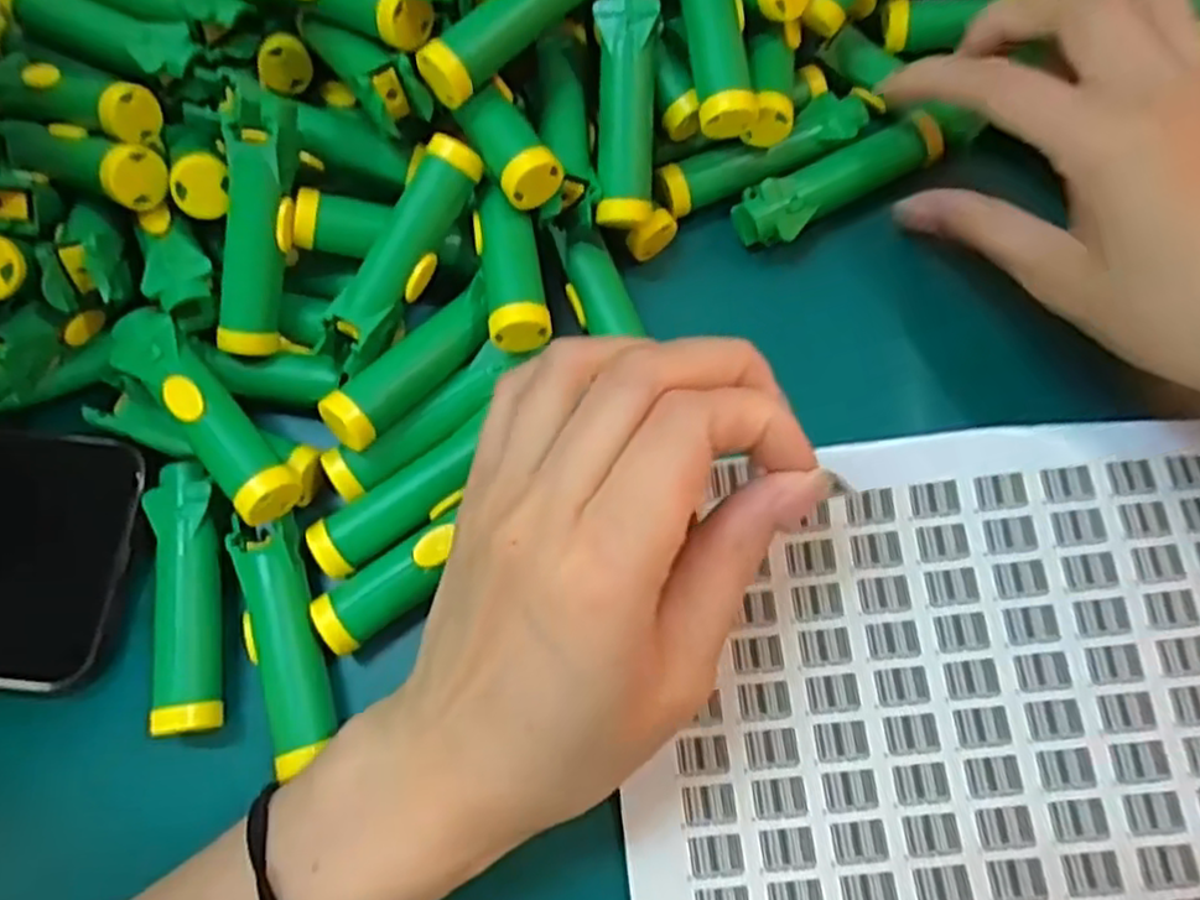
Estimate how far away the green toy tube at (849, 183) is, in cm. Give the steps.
Opposite edges: (735, 230), (944, 133)
Physical size ≈ 8.3 cm
Apparent size = √((944 − 735)² + (230 − 133)²) = 230 px
Focal length ≈ 840 px
Distance = focal length × physical size / apparent size = 840 × 8.3 / 230 = 30.3 cm
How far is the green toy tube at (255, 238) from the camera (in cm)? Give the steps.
Opposite edges: (260, 90), (252, 358)
Physical size ≈ 8.6 cm
Apparent size = √((260 − 252)² + (358 − 90)²) = 268 px
Distance = focal length × physical size / apparent size = 840 × 8.6 / 268 = 27.0 cm
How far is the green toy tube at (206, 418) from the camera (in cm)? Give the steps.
Opposite edges: (121, 317), (286, 514)
Physical size ≈ 8.2 cm
Apparent size = √((286 − 121)² + (514 − 317)²) = 257 px
Distance = focal length × physical size / apparent size = 840 × 8.2 / 257 = 26.8 cm
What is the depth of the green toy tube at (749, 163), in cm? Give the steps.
Opposite edges: (662, 197), (868, 106)
Physical size ≈ 8.4 cm
Apparent size = √((868 − 662)² + (197 − 106)²) = 225 px
Distance = focal length × physical size / apparent size = 840 × 8.4 / 225 = 31.4 cm
